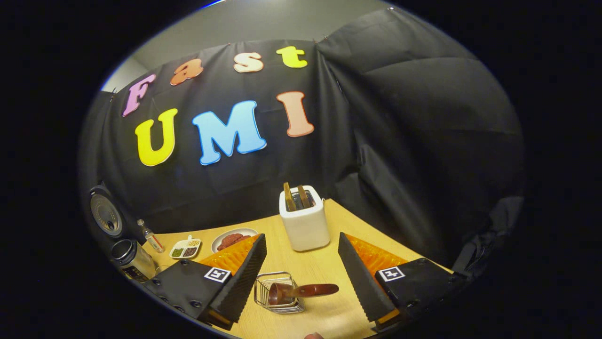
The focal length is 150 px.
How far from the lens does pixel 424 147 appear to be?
0.522 m

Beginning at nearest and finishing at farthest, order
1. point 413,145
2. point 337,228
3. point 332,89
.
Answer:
1. point 337,228
2. point 413,145
3. point 332,89

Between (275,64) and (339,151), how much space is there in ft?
2.627

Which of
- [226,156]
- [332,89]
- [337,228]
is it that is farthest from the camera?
[332,89]

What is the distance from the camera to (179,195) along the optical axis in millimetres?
627

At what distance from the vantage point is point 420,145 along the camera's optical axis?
1.771ft

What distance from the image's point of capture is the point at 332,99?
858mm

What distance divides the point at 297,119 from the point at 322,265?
0.816 meters

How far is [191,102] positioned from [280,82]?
1.833 feet

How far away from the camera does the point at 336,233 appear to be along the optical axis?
0.455 m

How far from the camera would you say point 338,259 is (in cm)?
33.5

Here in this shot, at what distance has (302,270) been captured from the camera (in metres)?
0.321

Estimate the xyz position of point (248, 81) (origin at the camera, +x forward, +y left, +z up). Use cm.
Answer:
(71.9, 32.2, 62.4)

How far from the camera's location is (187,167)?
0.640m

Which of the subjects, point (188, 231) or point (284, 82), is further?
point (284, 82)

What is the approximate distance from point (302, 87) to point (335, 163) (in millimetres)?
598

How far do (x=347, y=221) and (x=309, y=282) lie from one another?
29.3 centimetres

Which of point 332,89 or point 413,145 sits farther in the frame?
point 332,89

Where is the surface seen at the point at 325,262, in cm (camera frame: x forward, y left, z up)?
(33.4, -6.4, -27.4)

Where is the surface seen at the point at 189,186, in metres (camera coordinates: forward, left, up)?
(0.651, 0.608, -0.088)

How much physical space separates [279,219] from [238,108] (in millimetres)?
687

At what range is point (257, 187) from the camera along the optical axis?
786mm
